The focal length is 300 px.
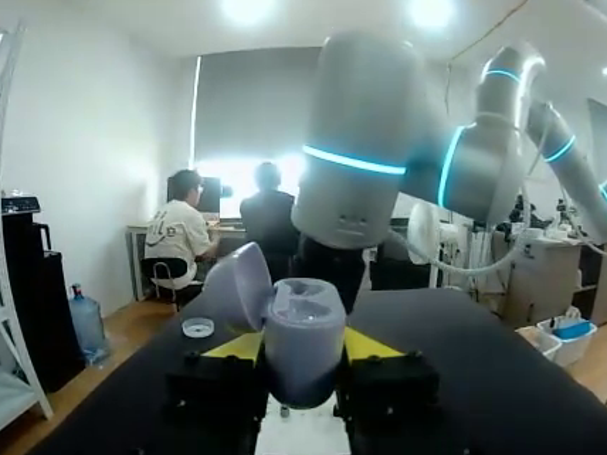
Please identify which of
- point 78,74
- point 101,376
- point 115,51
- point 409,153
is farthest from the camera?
point 115,51

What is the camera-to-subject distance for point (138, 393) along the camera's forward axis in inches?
12.01

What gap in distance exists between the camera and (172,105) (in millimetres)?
2873

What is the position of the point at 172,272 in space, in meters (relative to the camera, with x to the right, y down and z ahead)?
(-0.801, 0.283, 1.693)

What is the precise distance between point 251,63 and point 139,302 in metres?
2.640

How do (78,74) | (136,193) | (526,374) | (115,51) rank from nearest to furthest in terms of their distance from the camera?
(526,374) < (78,74) < (115,51) < (136,193)

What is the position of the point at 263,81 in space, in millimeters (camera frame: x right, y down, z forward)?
(-415, -1499, 2793)

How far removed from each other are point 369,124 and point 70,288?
2.256m

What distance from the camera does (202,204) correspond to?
8.971 ft

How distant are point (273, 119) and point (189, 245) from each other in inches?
64.68

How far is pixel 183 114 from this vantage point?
115.08 inches

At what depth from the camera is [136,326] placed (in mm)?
1919

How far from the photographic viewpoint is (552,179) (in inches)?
96.03

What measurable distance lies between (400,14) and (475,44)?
91.5 cm

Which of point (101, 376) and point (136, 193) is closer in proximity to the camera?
point (101, 376)

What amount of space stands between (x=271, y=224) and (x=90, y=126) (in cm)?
158.9

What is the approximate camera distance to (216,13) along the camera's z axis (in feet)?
6.386

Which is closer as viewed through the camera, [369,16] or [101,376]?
[101,376]

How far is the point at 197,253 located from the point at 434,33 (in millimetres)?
2741

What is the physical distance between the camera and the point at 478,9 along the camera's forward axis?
62.51 inches

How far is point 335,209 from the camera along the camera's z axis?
246mm

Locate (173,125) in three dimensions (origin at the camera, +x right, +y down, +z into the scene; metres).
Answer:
(-1.437, -1.120, 2.946)

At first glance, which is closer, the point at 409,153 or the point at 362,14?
the point at 409,153
